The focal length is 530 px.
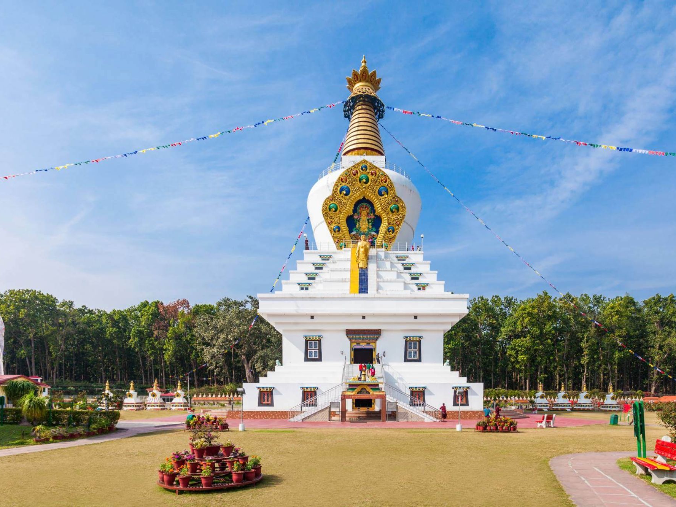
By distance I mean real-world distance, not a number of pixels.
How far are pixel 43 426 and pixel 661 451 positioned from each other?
21944 millimetres

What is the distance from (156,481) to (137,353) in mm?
60476

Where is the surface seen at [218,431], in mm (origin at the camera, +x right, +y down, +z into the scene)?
(-5329, 7958, 23766)

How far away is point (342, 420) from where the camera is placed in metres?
27.9

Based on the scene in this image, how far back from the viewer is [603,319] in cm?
5469

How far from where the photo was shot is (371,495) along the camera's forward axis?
11.9 m

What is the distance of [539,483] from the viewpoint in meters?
12.8

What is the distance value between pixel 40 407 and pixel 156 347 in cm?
4514

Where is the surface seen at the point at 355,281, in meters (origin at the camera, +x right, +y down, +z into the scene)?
(1.27, 1.97, 37.08)

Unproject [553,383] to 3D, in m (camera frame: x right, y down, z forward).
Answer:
(25.62, 15.43, 62.17)

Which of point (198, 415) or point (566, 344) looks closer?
point (198, 415)

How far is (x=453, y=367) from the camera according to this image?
61.2m

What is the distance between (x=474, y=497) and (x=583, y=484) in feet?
10.1

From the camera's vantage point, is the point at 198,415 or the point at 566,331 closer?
the point at 198,415

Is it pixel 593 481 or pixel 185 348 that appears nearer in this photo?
pixel 593 481

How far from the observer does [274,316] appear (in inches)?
1370

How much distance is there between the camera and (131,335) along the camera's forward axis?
220 ft

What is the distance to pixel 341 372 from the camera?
1314 inches

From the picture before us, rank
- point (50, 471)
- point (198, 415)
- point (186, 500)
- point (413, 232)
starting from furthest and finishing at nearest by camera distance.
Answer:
point (413, 232) → point (198, 415) → point (50, 471) → point (186, 500)

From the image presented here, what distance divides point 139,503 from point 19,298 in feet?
193

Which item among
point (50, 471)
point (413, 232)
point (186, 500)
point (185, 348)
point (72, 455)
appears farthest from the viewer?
point (185, 348)

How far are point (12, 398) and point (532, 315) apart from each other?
4568 cm

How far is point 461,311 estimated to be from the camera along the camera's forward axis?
34.3 metres
